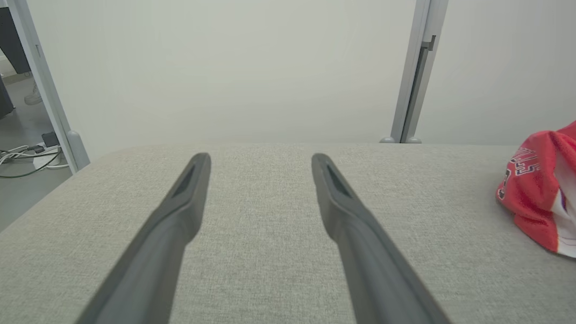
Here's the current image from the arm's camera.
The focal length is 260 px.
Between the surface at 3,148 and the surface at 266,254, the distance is 163 cm.
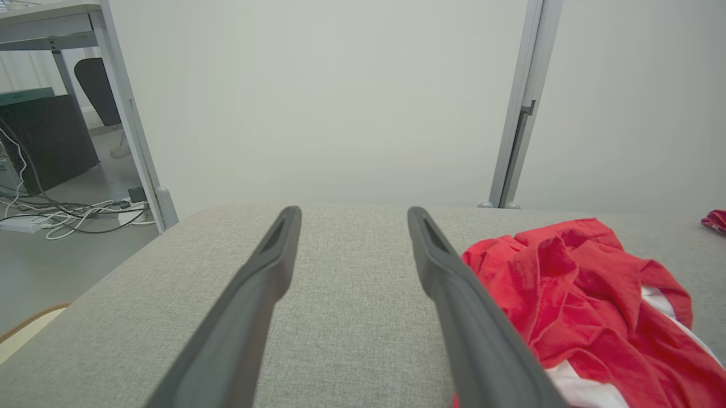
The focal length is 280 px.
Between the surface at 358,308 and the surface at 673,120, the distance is 84 cm.
